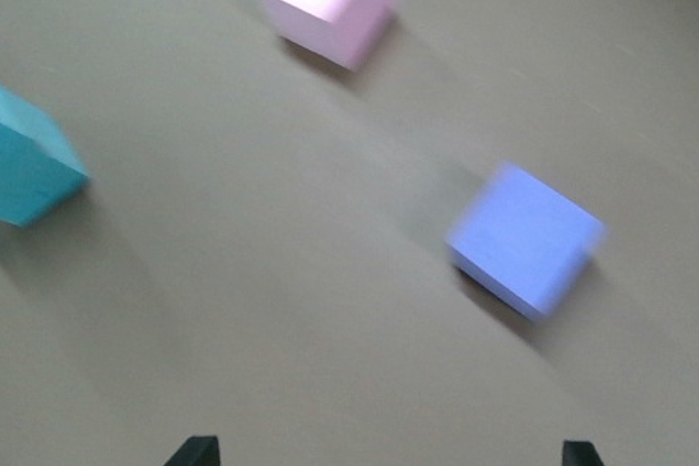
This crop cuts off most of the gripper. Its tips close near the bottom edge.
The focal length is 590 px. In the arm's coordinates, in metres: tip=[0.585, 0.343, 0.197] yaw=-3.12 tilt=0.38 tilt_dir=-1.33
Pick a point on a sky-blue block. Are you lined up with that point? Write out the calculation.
Sky-blue block: at (14, 167)
Spot straight below the gripper: (444, 419)
Error right in the picture ≈ -0.270 m
Error up in the picture ≈ 0.158 m
Picture right, in the arm's axes = (cos(yaw), sin(yaw)) = (cos(-3.12), sin(-3.12)) = (-1.000, -0.022)
Picture up, in the arm's axes = (-sin(yaw), cos(yaw)) = (0.022, -1.000)
Move = error right · picture right + error up · picture up = -0.270 · (-1.000, -0.022) + 0.158 · (0.022, -1.000) = (0.273, -0.152) m
Target = tip + move = (0.585, 0.343) + (0.273, -0.152) = (0.858, 0.191) m
Length of the move = √(0.273² + (-0.152)²) = 0.312 m
Lined up (within 0.02 m)? 0.312 ≥ 0.02, so no
